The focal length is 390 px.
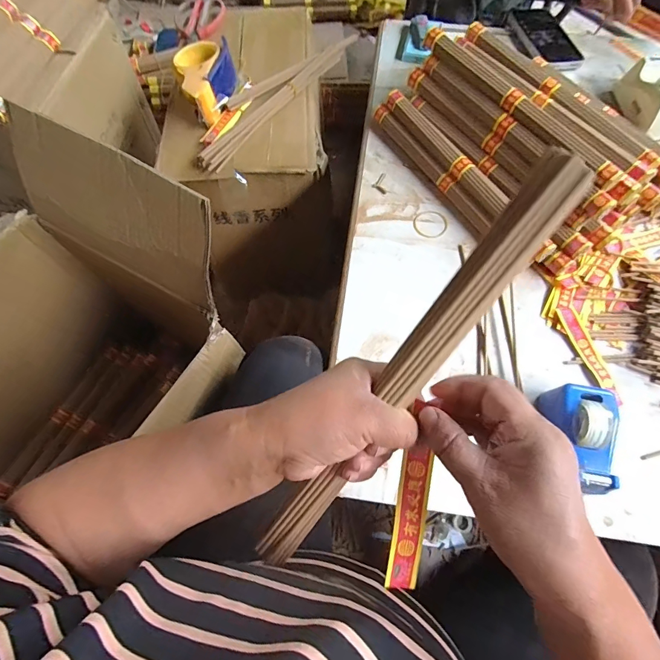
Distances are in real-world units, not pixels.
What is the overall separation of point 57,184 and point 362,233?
39.3 cm

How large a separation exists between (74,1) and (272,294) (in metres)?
0.61

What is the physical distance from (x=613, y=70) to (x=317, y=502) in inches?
31.77

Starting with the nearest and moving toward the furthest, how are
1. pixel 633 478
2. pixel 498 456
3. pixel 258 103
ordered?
pixel 498 456 < pixel 633 478 < pixel 258 103

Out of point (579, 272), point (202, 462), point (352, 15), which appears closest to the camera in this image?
point (202, 462)

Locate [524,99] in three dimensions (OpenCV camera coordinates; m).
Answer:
(0.239, -0.284, 0.477)

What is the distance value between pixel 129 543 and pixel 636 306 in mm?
566

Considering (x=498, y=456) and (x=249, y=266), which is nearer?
(x=498, y=456)

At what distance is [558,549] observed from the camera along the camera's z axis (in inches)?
7.23

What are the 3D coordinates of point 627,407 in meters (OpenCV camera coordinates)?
(0.328, 0.085, 0.427)

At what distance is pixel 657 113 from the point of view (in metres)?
0.54

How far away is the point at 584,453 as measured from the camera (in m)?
0.36

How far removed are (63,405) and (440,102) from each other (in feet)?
2.71

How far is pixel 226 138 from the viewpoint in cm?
60.9

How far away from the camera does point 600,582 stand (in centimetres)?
19.0

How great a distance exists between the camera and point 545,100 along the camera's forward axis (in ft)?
1.62

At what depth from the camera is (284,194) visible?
673mm

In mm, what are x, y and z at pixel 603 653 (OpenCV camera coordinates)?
(126, 149, 179)

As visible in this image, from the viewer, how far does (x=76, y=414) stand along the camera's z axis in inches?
29.20

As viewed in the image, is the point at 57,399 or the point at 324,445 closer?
the point at 324,445

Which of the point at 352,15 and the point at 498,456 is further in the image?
the point at 352,15

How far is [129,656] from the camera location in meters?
0.17

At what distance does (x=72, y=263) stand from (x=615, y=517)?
0.80 meters
